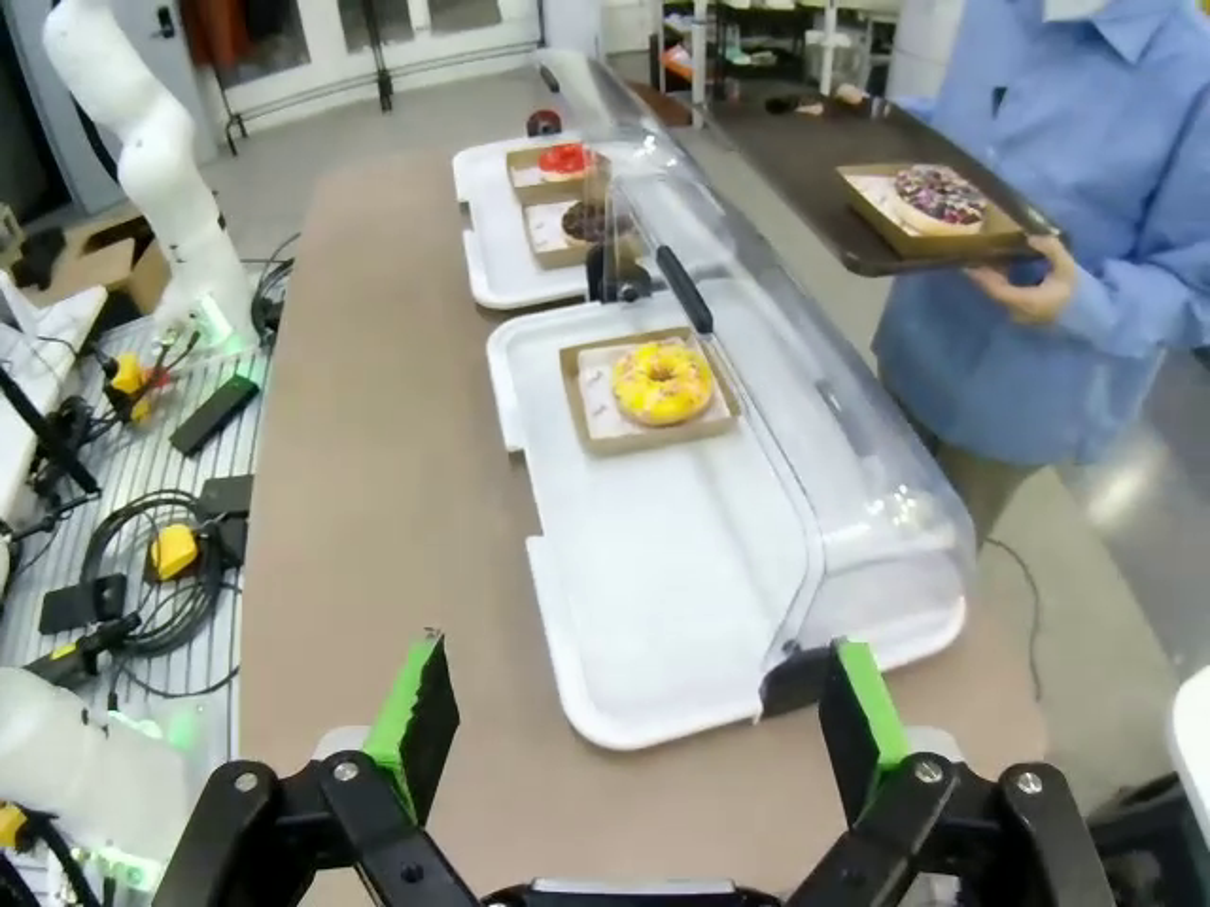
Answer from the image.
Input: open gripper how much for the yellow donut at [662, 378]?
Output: about 9.1 cm
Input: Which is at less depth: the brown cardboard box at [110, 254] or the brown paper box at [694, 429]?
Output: the brown paper box
